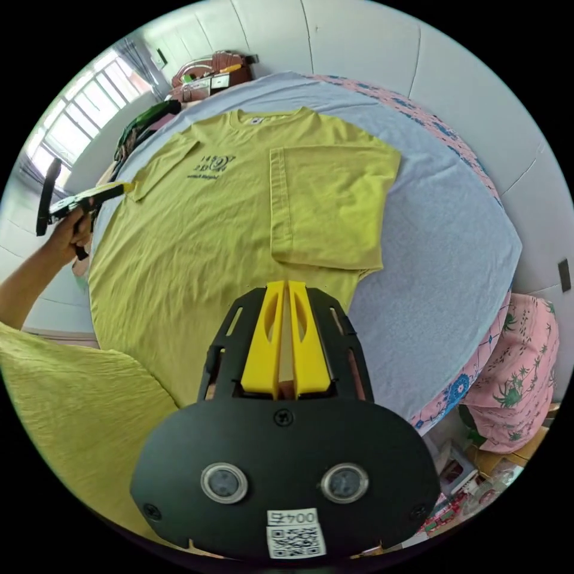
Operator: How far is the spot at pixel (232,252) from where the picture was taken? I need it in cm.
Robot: about 24.8cm
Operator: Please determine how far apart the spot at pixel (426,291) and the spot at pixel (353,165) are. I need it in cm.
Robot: about 26.2cm
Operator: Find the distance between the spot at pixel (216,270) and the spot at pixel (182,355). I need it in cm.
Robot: about 15.5cm
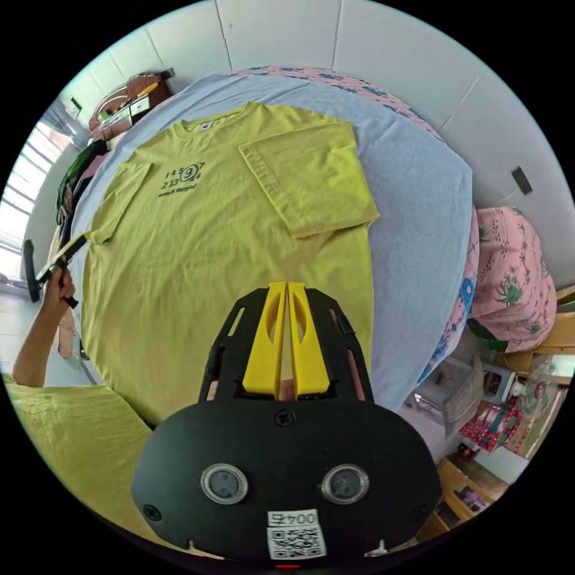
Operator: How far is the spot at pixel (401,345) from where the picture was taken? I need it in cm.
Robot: about 23.9cm
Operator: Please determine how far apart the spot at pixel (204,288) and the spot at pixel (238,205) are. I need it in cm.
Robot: about 15.5cm
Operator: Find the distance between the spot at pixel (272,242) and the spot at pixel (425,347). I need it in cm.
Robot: about 32.8cm
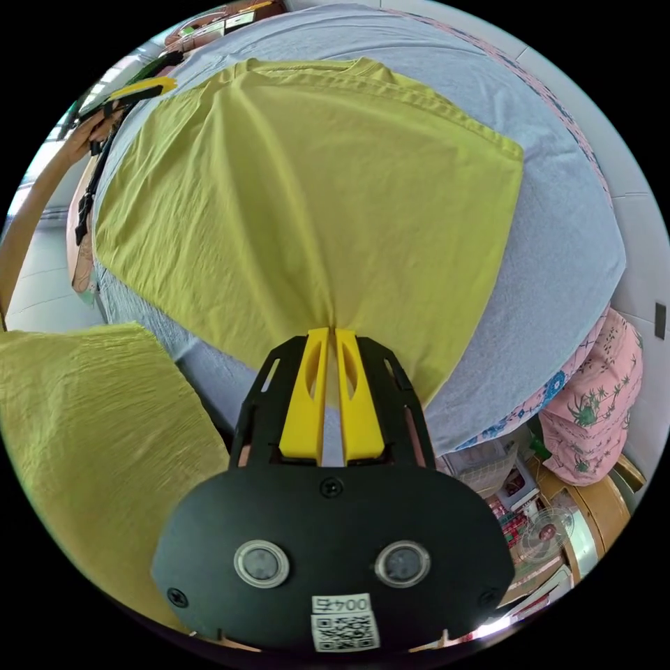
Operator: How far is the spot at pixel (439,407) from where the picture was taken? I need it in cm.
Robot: about 17.2cm
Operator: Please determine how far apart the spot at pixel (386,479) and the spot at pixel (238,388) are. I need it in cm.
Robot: about 19.0cm
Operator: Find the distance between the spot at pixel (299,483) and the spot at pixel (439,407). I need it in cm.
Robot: about 17.1cm
